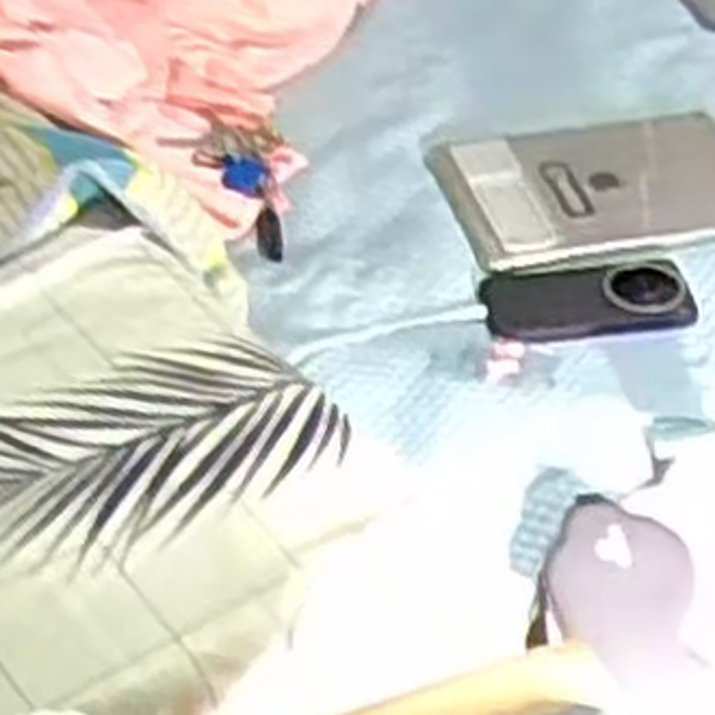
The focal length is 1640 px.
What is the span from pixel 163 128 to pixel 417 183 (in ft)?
0.67

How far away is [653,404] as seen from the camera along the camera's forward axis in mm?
1070

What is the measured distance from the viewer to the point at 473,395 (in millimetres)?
1093

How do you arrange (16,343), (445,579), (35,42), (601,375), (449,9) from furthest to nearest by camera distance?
(449,9) → (35,42) → (601,375) → (16,343) → (445,579)

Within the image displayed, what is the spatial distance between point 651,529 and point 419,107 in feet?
1.72

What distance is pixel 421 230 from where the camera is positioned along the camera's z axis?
4.181 ft

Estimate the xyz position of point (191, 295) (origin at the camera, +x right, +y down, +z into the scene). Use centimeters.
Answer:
(-10.4, -3.8, 105.3)

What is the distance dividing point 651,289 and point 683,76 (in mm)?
337

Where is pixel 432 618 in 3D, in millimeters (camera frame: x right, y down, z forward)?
(40, 140, 875)

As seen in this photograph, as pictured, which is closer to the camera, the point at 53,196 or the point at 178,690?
the point at 178,690

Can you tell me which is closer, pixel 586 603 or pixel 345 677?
pixel 345 677

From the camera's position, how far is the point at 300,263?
123.8cm

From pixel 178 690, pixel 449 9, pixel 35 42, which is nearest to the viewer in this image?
pixel 178 690

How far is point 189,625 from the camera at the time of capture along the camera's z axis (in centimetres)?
83.0

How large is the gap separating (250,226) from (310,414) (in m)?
0.34

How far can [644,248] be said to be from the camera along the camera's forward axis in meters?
1.24

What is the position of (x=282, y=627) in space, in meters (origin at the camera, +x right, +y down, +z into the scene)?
(-0.038, 0.137, 0.831)

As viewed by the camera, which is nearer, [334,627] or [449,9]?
[334,627]

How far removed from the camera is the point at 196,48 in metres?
1.44

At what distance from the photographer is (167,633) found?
2.703 feet

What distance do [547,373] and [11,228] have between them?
0.36 metres

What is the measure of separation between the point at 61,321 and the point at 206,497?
17.7 centimetres

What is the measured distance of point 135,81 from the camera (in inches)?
53.73
